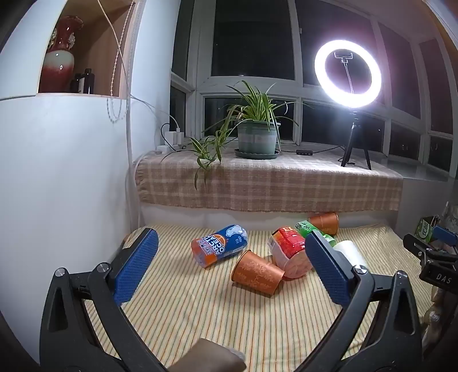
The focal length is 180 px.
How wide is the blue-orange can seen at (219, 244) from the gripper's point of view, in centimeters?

6.1 cm

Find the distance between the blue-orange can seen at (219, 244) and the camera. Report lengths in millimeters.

359 mm

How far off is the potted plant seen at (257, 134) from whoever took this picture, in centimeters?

52.3 cm

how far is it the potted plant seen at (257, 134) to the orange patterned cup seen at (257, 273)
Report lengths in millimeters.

395 mm

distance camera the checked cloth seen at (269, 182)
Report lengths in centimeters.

46.4 cm

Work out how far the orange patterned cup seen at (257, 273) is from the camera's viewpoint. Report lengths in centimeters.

27.6 cm

